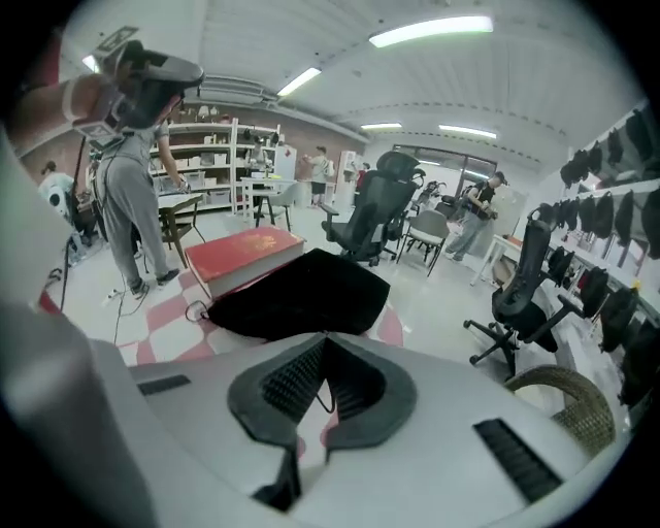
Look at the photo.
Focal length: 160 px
<question>how far away is pixel [347, 234] from the camera in this shot
I need it in m. Answer in JSON.</question>
<answer>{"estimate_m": 1.19}</answer>
<question>how far away is pixel [426, 241] from the camera in this shot
I need it in m. Answer in JSON.</question>
<answer>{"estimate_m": 1.71}</answer>
<question>how far away is pixel [434, 327] from the camera in this shot
I need it in m. Answer in JSON.</question>
<answer>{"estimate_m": 1.07}</answer>
<question>how far away is pixel [210, 267] from the camera in this shot
I need it in m. Answer in JSON.</question>
<answer>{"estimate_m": 0.26}</answer>
<question>how far away is pixel [384, 267] from the camera in this shot
I need it in m. Answer in JSON.</question>
<answer>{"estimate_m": 1.84}</answer>
<question>how far away is pixel [292, 135] from the camera in this shot
I need it in m. Answer in JSON.</question>
<answer>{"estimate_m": 3.63}</answer>
